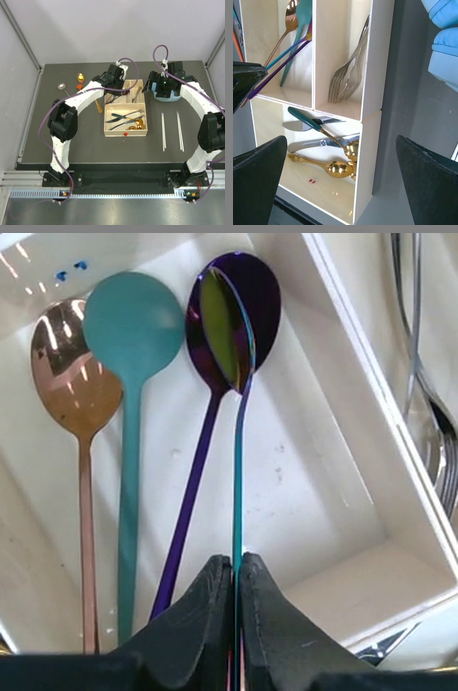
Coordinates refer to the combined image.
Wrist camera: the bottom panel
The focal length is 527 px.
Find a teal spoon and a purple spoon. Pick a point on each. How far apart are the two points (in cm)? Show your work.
Teal spoon: at (133, 331), depth ≈ 21.2 cm
Purple spoon: at (191, 499), depth ≈ 22.2 cm
Gap in the image plane ≈ 7.2 cm
Depth gap = 22.2 − 21.2 = 1.0 cm
Straight-line distance = √(gap in the image plane² + depth gap²) = √(7.2² + 1.0²) = 7.3 cm
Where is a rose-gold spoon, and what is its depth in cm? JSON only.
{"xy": [79, 392], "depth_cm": 21.8}
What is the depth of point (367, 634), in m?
0.178
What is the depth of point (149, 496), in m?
0.238
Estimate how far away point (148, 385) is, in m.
0.229
